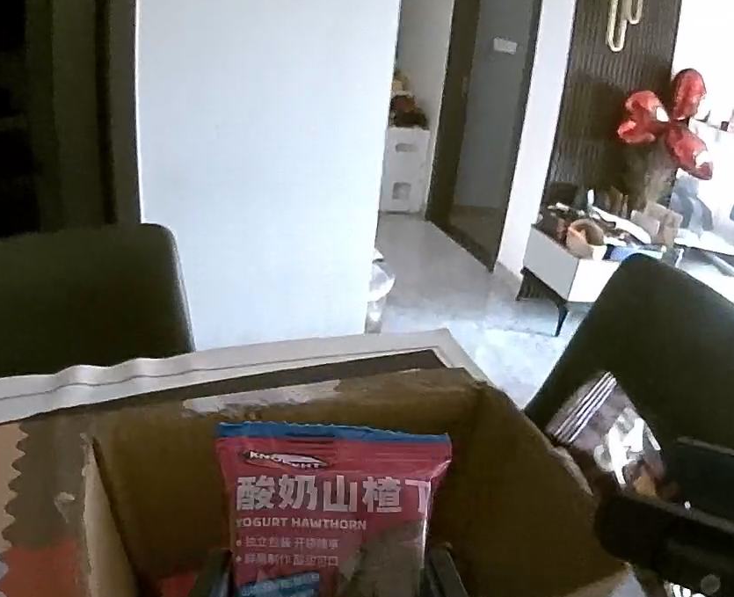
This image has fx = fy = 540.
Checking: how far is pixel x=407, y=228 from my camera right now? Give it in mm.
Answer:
About 3458 mm
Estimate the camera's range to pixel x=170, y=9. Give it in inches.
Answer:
About 40.8 in
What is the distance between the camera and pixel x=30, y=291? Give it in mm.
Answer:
About 601 mm
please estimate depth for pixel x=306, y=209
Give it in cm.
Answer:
About 137.3 cm
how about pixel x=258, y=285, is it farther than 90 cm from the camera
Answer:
Yes
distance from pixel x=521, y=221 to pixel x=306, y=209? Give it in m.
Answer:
About 1.599 m
